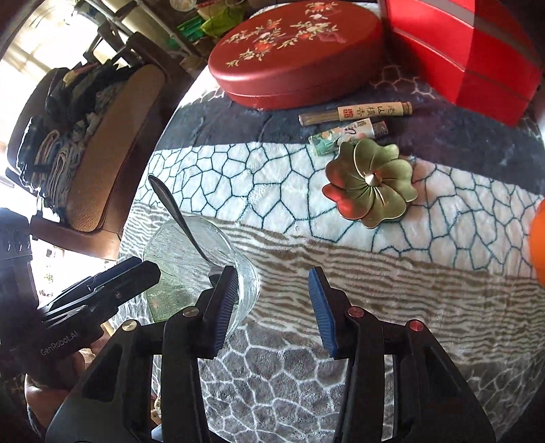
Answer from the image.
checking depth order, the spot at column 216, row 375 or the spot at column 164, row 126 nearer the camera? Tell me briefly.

The closer one is the spot at column 216, row 375.

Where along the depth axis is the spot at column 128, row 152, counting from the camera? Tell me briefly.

The spot at column 128, row 152 sits about 63.3 cm away.

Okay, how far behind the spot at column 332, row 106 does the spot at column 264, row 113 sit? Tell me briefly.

That's about 3.5 cm.

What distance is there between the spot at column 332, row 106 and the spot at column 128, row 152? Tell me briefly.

Roughly 75.3 cm in a straight line.

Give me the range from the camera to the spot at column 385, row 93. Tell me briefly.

About 18.6 cm from the camera.

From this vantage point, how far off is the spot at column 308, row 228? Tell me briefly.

Close to 18.4 cm.

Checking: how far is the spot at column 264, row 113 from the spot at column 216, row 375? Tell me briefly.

Looks like 31.3 cm.

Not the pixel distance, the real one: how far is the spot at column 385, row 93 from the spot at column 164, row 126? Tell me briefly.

82.6 cm or so.

